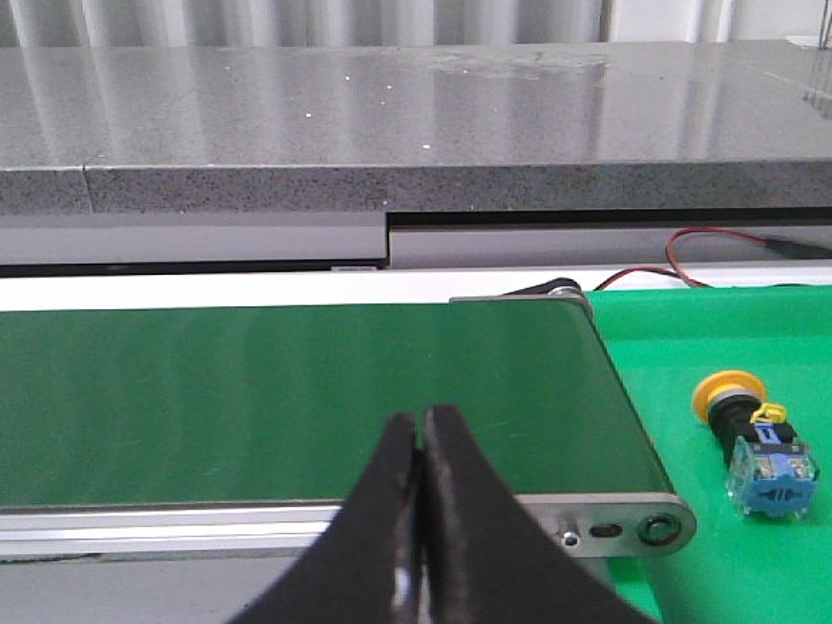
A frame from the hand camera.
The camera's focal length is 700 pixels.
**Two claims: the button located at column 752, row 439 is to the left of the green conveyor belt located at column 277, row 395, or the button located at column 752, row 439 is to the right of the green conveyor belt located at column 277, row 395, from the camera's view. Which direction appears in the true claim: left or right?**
right

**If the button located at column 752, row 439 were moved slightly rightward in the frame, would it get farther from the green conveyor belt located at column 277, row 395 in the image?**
yes

